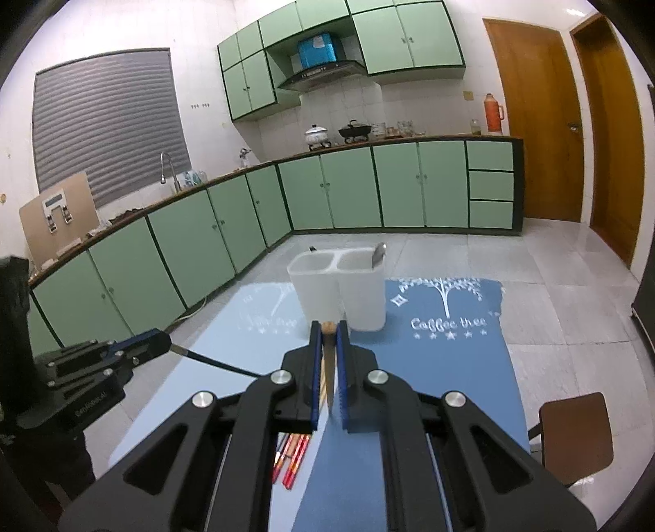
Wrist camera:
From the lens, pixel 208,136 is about 2.07 m away.
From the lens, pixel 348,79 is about 1.98 m away.
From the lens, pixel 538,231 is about 1.59 m away.
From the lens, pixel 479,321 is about 0.37 m away.
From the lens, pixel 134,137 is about 1.39 m away.
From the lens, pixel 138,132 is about 1.41 m away.
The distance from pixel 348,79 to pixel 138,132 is 2.02 m.
